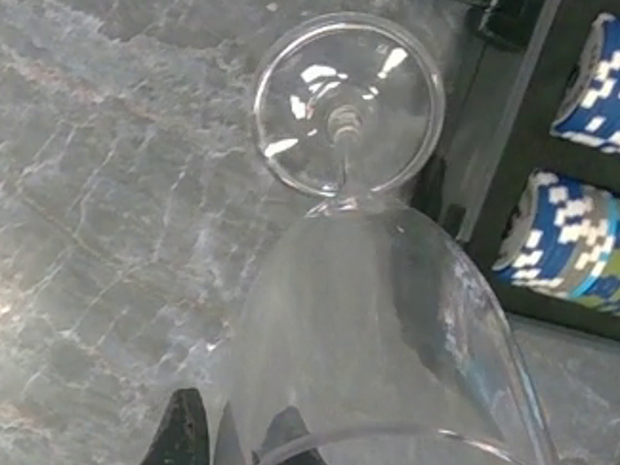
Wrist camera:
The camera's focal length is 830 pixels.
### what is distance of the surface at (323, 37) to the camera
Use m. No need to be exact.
0.30 metres.

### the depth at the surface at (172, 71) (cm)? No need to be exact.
29 centimetres.

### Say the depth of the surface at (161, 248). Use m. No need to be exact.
0.31 metres.

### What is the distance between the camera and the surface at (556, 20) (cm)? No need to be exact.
27 centimetres.

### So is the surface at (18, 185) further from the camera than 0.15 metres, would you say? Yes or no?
Yes.

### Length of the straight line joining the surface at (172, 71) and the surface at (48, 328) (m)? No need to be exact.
0.11 metres.

